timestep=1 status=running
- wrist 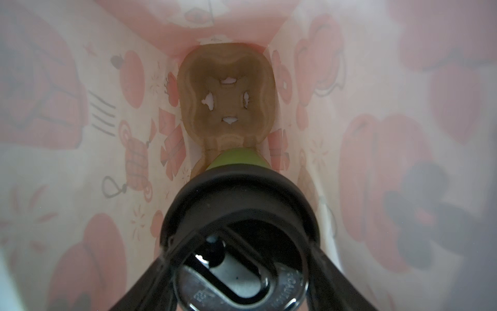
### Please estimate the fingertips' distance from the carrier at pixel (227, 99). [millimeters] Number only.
167

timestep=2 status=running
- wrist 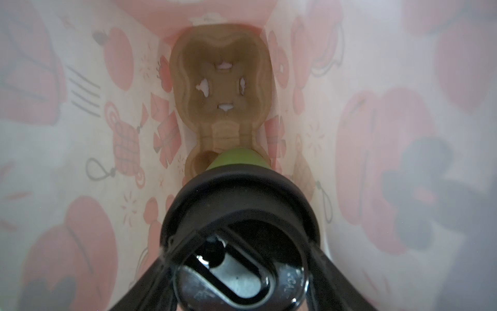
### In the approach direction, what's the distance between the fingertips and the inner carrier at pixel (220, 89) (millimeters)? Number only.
150

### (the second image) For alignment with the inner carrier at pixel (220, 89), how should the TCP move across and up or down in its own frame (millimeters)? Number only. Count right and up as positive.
-22, 53

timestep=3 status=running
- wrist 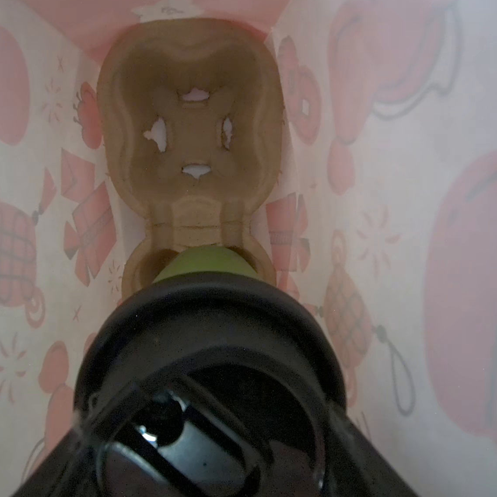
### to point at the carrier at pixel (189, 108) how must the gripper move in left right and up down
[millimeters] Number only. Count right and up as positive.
-10, 76

